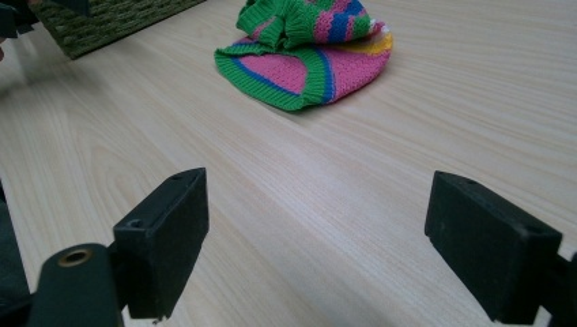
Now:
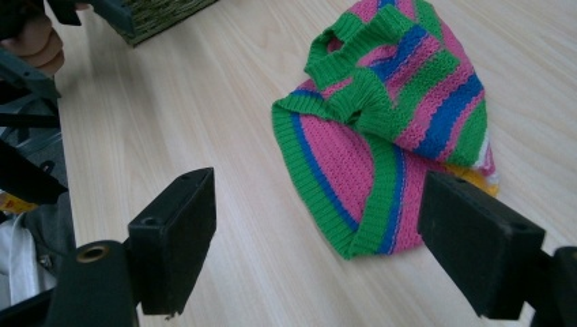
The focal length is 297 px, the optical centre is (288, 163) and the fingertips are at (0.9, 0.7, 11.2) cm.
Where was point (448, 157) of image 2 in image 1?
[352, 34]
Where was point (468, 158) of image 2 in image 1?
[364, 29]
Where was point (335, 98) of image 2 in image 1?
[264, 31]
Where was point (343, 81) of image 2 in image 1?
[268, 21]
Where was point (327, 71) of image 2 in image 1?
[254, 16]
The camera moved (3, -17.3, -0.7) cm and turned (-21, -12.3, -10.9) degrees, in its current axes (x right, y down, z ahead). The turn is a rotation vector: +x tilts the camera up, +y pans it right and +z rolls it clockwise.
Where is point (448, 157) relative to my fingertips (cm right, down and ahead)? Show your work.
Same point in image 1: (352, 34)
Lens distortion: small
With the camera's turn undone = (352, 34) rotated by (21, 12.3, 10.9) degrees = (501, -122)
Shift in y = -122 − 157 = -279 px
Pixels from centre = -122 − 163 = -285 px
Depth = (focal length × move down − pixels from centre × move ahead) ÷ shift = (297 × (-17.3) − (-285) × (-0.7)) ÷ (-279) = (-5138.1 − 199.5) ÷ (-279) = -5337.6 ÷ (-279) = 19.1 cm
Right of the camera = (x − centre x) × depth ÷ focal length = (448 − 288) × 19.1 ÷ 297 = 10.3 cm
Down from the camera = (y − centre y) × depth ÷ focal length = (157 − 163) × 19.1 ÷ 297 = -0.4 cm
Offset = (right, down, depth) − fingertips = (10.3, -0.4, 19.1) − (0.9, 0.7, 11.2) = (9.4, -1.1, 7.9) cm
If I closed now, would that point be between the fingertips? no
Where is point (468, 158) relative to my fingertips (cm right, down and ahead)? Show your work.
Same point in image 1: (364, 29)
Lens distortion: small
With the camera's turn undone = (364, 29) rotated by (21, 12.3, 10.9) degrees = (523, -130)
Shift in y = -130 − 158 = -288 px
Pixels from centre = -130 − 163 = -293 px
Depth = (focal length × move down − pixels from centre × move ahead) ÷ shift = (297 × (-17.3) − (-293) × (-0.7)) ÷ (-288) = (-5138.1 − 205.1) ÷ (-288) = -5343.2 ÷ (-288) = 18.6 cm
Right of the camera ≈ 11.5 cm
Down from the camera ≈ -0.3 cm
Offset = (right, down, depth) − fingertips = (11.5, -0.3, 18.6) − (0.9, 0.7, 11.2) = (10.6, -1.0, 7.4) cm
If I closed now, would that point be between the fingertips? no
